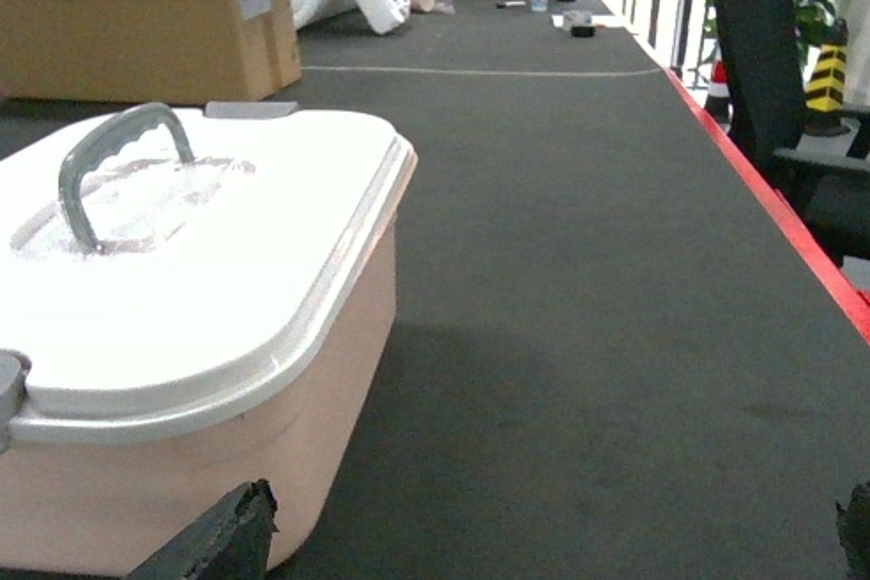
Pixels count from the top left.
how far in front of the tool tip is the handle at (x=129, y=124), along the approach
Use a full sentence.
The forward distance from the fingertips along the tool axis to the handle at (x=129, y=124) is 29 centimeters.
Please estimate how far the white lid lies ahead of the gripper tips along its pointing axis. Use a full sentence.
Measured along the approach axis, the fingertips are short of the white lid by 15 centimeters.
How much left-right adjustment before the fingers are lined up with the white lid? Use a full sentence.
The TCP must translate sideways to align with the white lid, by 13 centimeters to the left.
